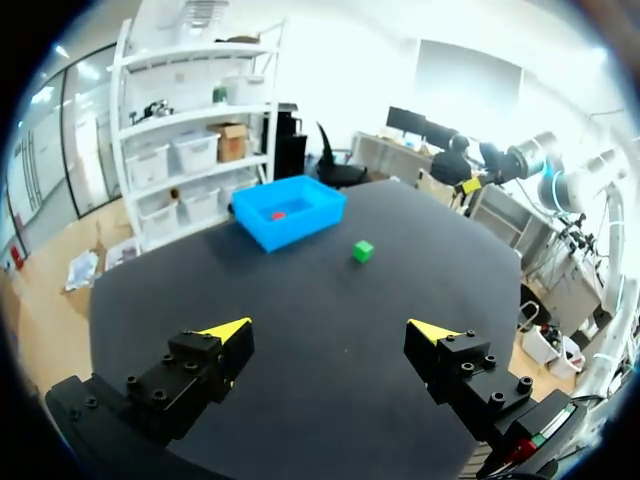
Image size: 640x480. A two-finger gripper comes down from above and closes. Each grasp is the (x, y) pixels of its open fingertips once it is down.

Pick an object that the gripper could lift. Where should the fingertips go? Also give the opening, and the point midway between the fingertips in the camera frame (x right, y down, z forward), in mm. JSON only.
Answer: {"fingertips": [[347, 249], [374, 258]], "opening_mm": 60, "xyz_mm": [68, 20, 446]}

